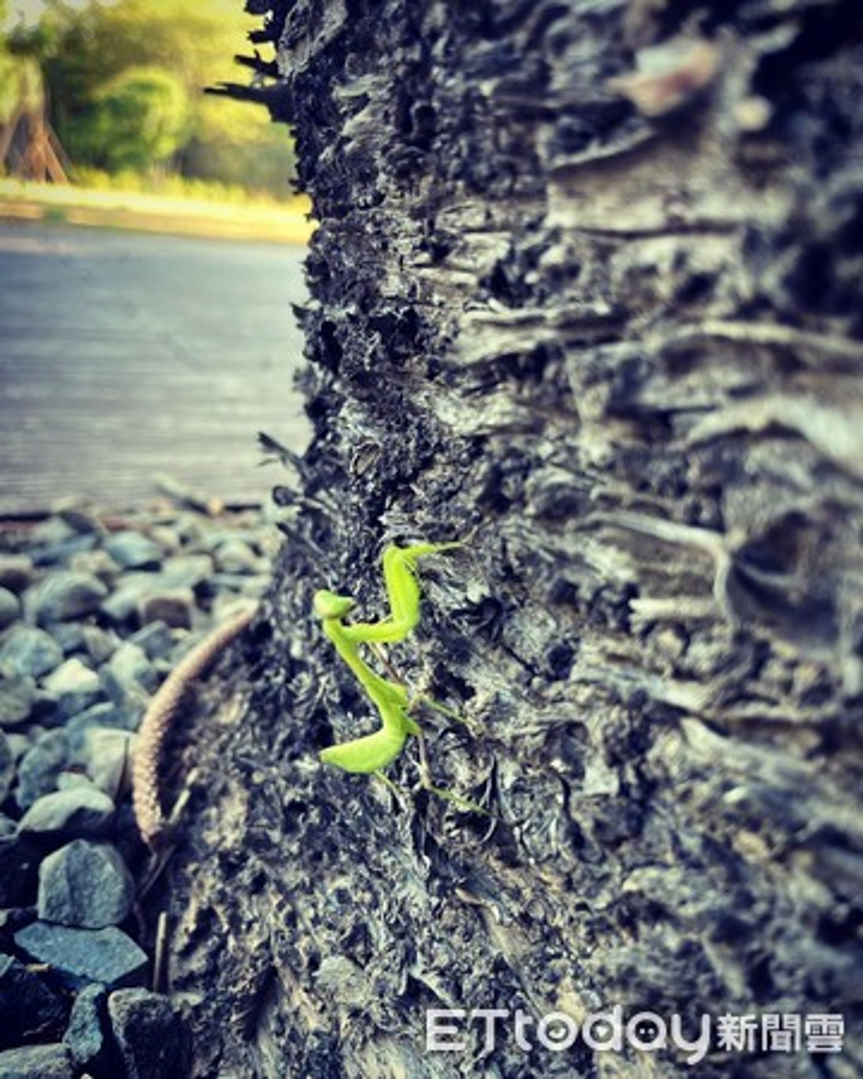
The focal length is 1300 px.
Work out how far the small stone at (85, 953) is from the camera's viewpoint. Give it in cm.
Approx. 31.3 cm
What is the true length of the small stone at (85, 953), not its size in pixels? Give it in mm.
Approx. 32 mm
